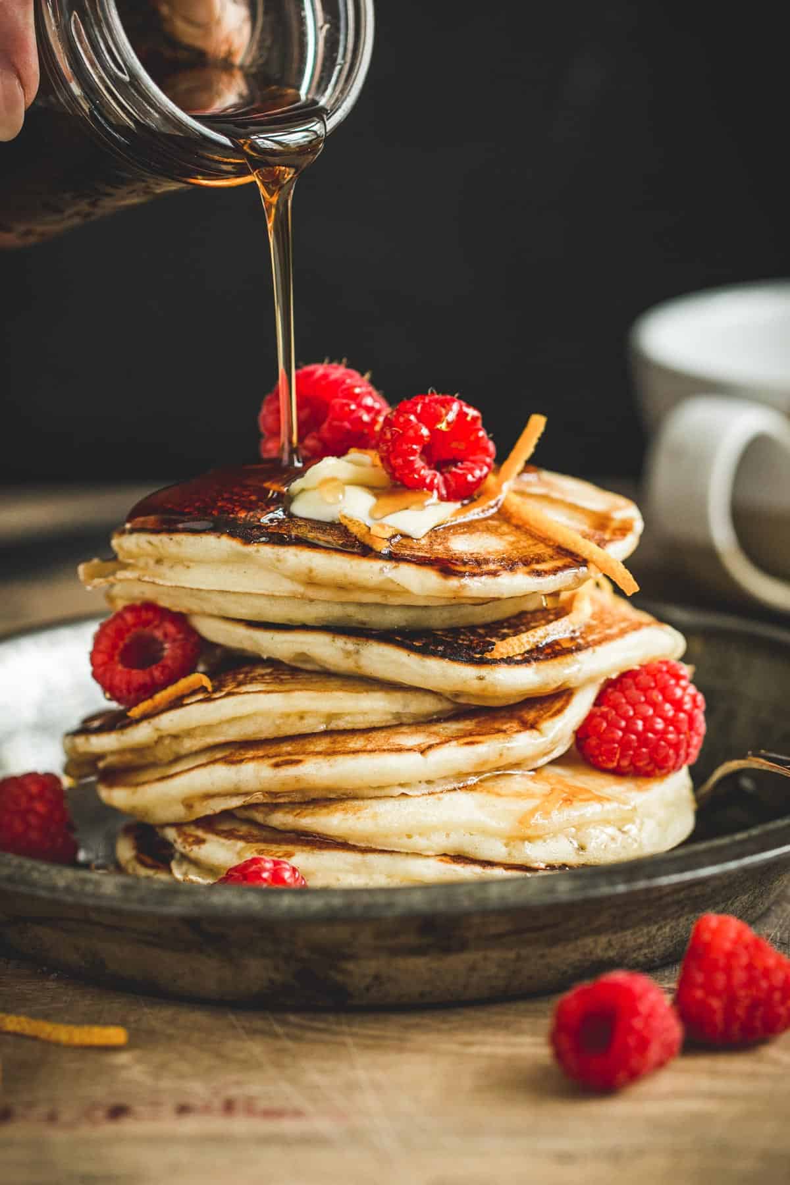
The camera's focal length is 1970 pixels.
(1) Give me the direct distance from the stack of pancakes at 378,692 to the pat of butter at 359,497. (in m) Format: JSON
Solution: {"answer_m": 0.036}
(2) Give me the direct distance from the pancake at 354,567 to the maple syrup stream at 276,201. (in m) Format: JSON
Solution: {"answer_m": 0.076}
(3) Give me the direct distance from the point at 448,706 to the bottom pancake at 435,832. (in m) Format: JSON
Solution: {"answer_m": 0.025}
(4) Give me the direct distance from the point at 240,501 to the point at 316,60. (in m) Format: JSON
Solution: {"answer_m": 0.098}
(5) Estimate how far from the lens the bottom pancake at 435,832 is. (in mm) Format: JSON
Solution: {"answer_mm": 350}
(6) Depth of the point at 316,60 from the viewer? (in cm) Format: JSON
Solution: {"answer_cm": 39.9}
